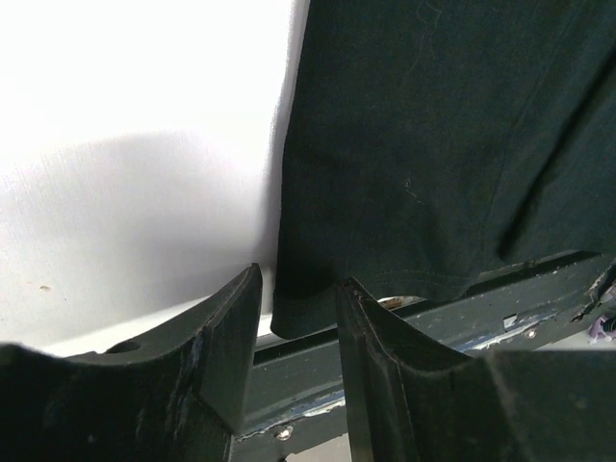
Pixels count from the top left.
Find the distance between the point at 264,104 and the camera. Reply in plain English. Around 108 mm.
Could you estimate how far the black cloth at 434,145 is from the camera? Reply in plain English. The black cloth at 434,145 sits about 144 mm away.
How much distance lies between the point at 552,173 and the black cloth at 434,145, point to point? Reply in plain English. I'd say 89 mm.
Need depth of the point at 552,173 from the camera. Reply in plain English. It's about 190 mm away.
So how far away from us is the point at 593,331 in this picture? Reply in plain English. 433 mm.
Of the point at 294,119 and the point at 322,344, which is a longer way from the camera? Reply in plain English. Farther: the point at 322,344
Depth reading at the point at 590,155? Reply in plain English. 197 mm from the camera.
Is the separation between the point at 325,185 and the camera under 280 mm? Yes
